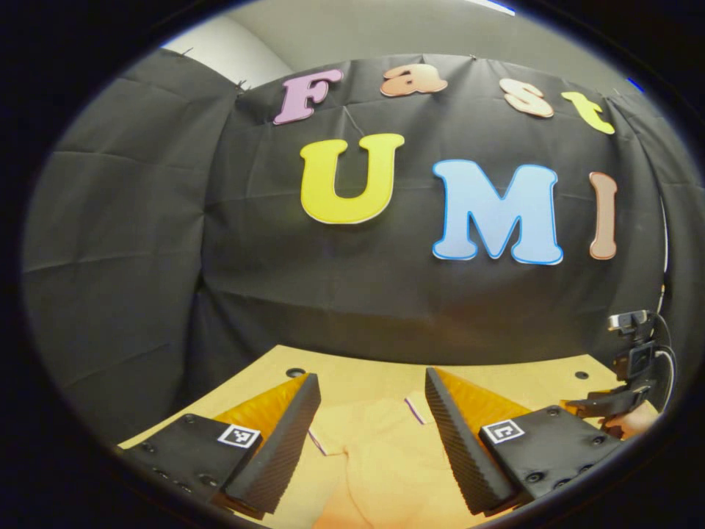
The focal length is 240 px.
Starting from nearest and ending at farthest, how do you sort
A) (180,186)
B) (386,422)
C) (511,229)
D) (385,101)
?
(386,422) → (511,229) → (385,101) → (180,186)

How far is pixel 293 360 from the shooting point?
681 mm

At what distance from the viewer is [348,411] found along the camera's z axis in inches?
17.32

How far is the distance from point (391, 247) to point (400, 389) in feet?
1.49

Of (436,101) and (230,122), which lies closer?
(436,101)

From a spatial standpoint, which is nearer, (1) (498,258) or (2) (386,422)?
(2) (386,422)

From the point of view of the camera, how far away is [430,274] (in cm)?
64.2

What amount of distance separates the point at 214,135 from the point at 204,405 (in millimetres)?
1354

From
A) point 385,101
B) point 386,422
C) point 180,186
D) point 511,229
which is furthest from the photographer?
point 180,186

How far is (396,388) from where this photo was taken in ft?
1.75

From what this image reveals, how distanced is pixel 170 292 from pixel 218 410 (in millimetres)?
644

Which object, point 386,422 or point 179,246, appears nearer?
point 386,422

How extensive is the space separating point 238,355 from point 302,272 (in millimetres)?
527

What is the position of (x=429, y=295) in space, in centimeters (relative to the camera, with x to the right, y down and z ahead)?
(21.9, 10.1, 64.0)

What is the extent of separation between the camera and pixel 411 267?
2.155ft

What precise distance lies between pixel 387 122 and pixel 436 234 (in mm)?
499

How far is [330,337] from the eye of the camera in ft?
2.38

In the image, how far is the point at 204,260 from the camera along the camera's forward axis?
0.89 metres

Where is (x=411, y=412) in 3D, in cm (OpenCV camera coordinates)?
(12.8, 38.3, 42.3)

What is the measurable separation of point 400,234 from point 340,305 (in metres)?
0.30

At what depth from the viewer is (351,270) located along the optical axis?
2.305ft

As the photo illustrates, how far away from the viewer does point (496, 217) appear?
1.858 ft

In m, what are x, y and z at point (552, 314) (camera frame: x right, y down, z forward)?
(0.622, 0.176, 0.521)
